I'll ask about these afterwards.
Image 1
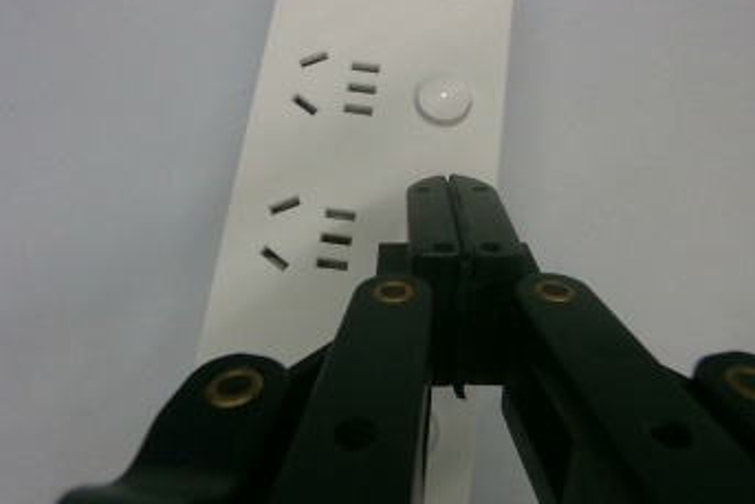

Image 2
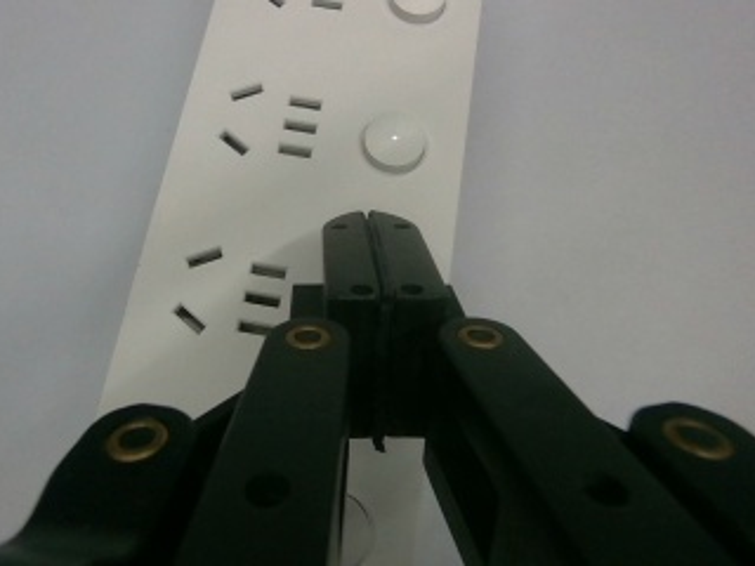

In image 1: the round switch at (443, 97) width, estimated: 15mm.
